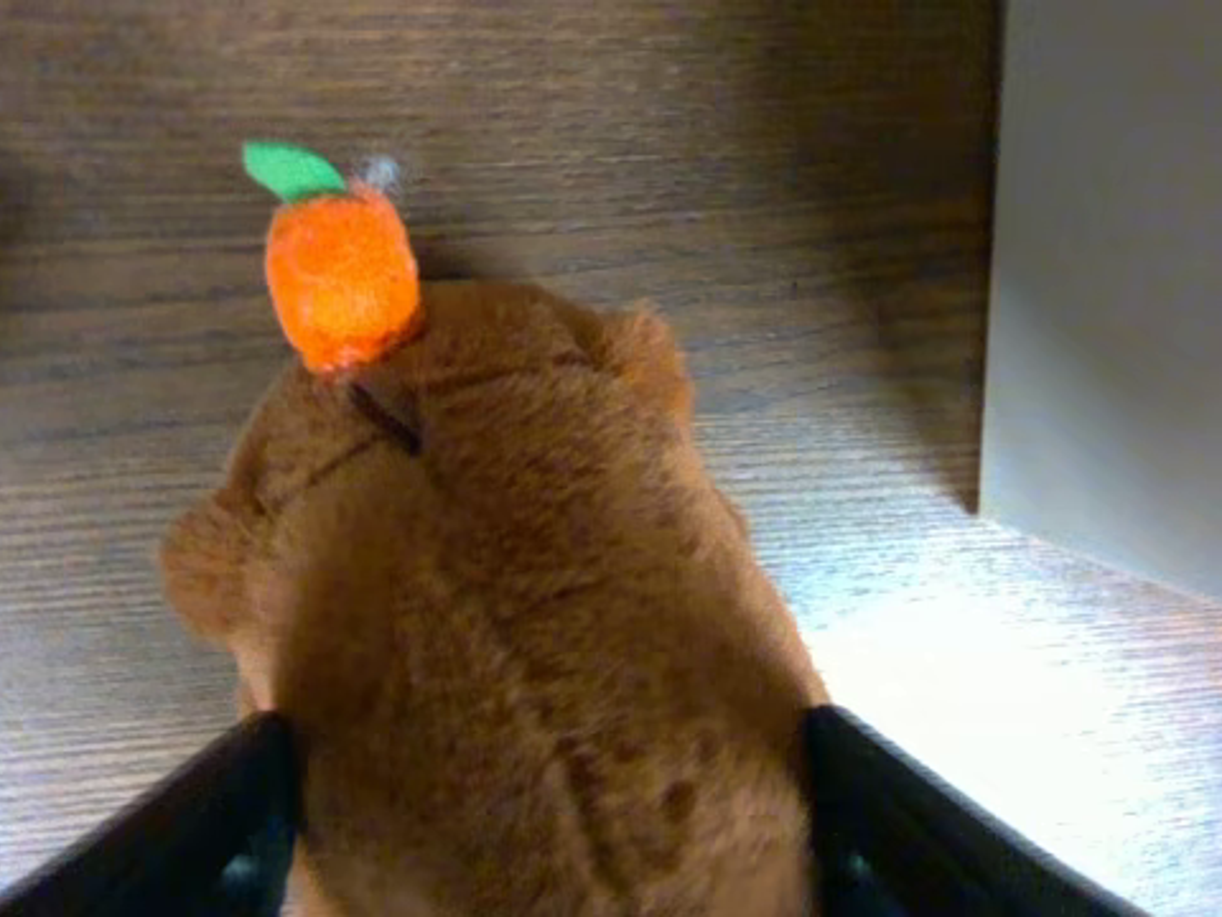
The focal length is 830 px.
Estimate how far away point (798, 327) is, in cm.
16.6
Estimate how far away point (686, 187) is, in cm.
15.6
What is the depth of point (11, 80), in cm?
13.1
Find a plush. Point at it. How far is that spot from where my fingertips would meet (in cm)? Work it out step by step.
Where the fingertips would meet: at (547, 753), depth ≈ 9.5 cm
Plush: at (459, 561), depth ≈ 8.4 cm
Ahead = object depth − fingertip depth = 8.4 − 9.5 = -1.1 cm
Right of the fingertips ≈ -0.9 cm
Down from the fingertips ≈ -2.3 cm
Distance = √(ahead² + right² + down²) = √((-1.1)² + (-0.9)² + (-2.3)²) = 2.7 cm
